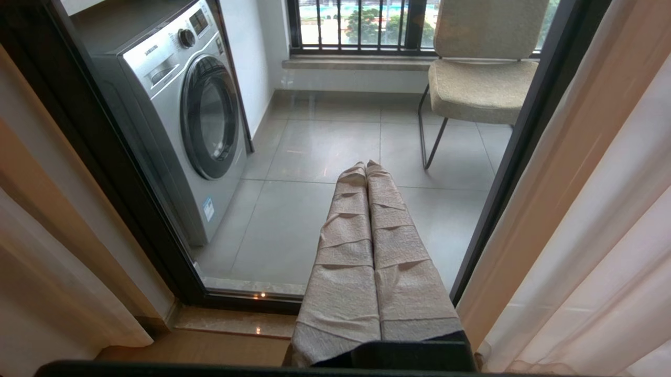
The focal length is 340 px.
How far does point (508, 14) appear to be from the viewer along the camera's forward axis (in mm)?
1577

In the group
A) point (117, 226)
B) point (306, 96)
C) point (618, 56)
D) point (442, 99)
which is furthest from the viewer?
point (306, 96)

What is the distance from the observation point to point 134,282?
996mm

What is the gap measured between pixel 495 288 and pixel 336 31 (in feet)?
5.95

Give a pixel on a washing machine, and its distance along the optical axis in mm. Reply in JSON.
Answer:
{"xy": [183, 109], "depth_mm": 1115}

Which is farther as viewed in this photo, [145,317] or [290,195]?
[290,195]

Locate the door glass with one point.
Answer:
[325,199]

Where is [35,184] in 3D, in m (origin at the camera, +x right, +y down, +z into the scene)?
(-0.660, -0.023, 0.715)

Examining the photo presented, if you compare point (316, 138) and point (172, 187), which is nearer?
point (172, 187)

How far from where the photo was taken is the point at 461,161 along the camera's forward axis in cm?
177.9

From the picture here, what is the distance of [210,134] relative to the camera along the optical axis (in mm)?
1318

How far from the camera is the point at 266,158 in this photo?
1853 millimetres

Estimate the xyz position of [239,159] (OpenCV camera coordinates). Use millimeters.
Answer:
(-495, -175, 1676)

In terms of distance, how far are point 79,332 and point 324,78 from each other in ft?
5.83

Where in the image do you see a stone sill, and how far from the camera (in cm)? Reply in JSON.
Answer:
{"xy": [230, 321], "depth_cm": 123.6}

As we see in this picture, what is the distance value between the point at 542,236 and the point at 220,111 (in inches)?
50.13

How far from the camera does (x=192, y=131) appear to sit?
1.17 m

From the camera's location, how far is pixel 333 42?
2.05 m

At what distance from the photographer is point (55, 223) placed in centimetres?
80.5

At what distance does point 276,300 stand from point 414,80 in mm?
1559
